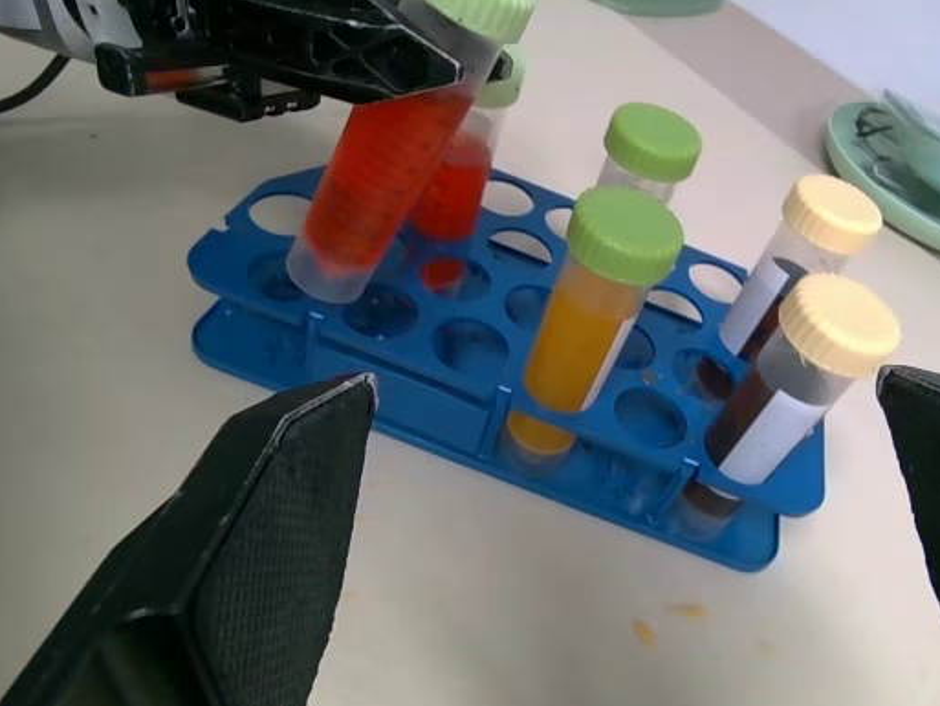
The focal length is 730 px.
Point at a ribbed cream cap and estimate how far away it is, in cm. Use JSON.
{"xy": [836, 323], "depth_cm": 20.7}
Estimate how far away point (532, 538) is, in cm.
26.2
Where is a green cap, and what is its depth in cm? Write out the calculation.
Pixel: (625, 233)
Edges: (574, 212), (676, 257)
Apparent size = sqrt((676 - 574)**2 + (257 - 212)**2) = 111 px
Real size ~ 3.3 cm
Depth = focal length * real size / apparent size = 730 * 3.3 / 111 = 21.7 cm
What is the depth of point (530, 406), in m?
0.25
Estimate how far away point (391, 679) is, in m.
0.21
